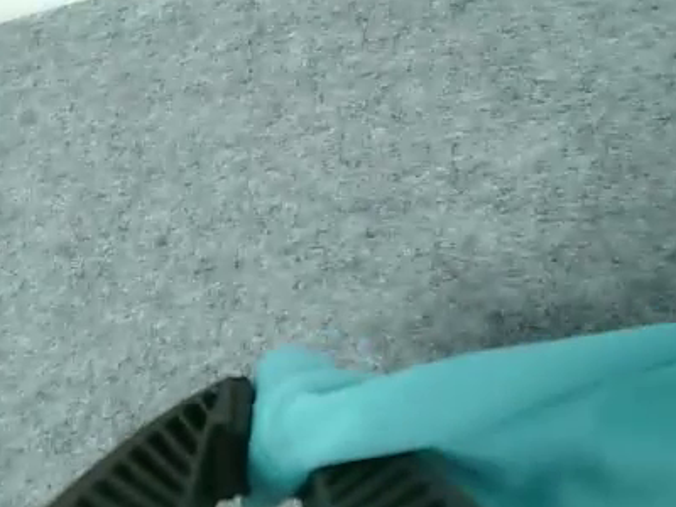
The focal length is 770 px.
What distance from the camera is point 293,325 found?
0.204 metres

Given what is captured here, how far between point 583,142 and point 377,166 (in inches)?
2.10

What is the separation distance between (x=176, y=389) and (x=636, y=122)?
137 mm

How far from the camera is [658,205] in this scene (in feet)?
0.624

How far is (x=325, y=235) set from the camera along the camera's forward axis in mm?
211

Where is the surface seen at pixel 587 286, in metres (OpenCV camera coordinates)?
(0.060, 0.008, 0.189)

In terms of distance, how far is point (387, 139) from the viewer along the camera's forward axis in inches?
8.52

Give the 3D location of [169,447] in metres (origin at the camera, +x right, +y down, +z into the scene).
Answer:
(-0.025, 0.029, 0.113)

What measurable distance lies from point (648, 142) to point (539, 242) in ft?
0.117

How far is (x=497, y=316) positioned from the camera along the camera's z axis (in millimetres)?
191

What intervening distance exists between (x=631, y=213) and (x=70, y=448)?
6.24 inches

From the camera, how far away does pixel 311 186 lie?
218mm

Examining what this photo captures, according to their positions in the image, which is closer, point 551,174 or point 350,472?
point 350,472

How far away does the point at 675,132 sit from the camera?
195mm

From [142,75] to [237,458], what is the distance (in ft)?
0.546

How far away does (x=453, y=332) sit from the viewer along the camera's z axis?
19.3 centimetres

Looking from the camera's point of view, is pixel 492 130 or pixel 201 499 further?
pixel 492 130

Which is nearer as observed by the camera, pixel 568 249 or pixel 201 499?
pixel 201 499

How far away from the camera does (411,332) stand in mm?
196

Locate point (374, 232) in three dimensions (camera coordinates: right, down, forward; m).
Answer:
(0.010, -0.006, 0.208)

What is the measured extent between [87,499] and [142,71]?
182 millimetres
